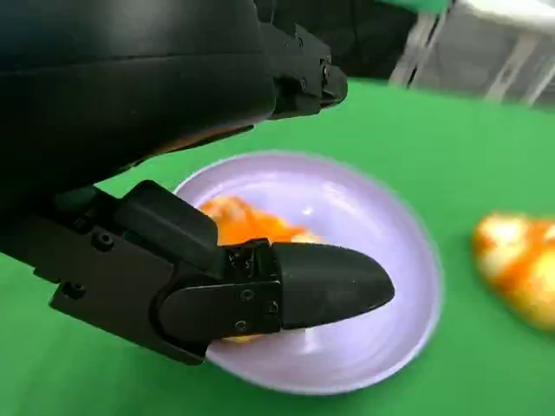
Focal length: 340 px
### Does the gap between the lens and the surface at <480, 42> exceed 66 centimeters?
Yes

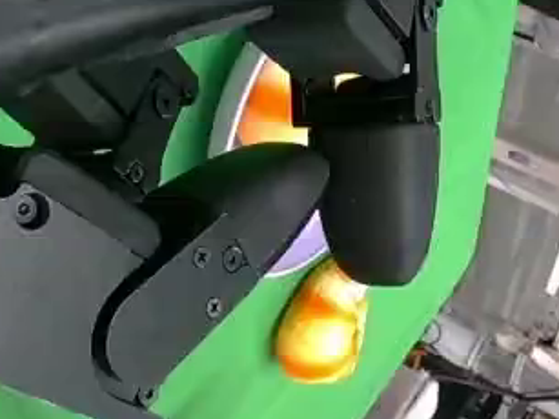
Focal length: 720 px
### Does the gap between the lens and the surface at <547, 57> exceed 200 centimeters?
No

